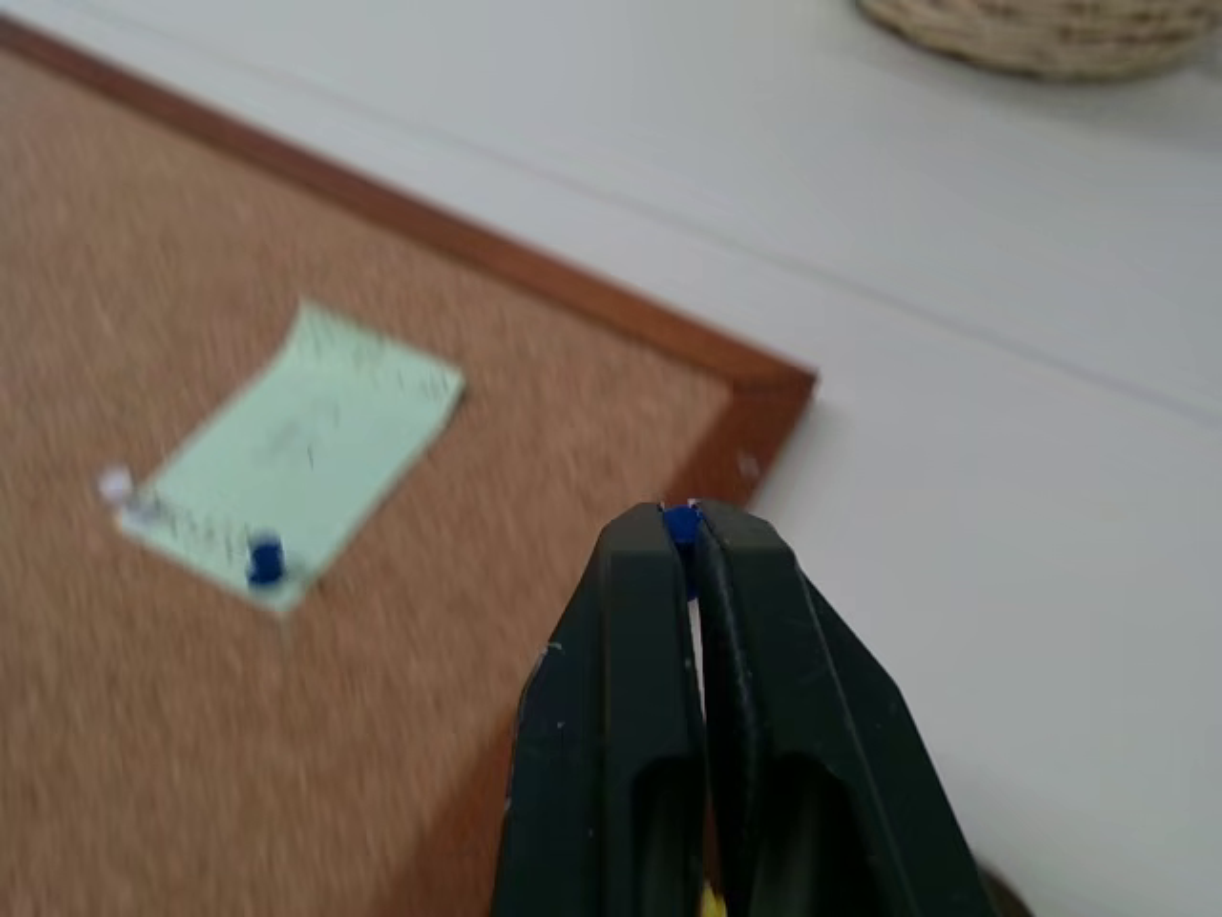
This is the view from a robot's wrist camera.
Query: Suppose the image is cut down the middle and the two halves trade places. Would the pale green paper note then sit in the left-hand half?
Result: no
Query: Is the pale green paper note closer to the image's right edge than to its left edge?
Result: no
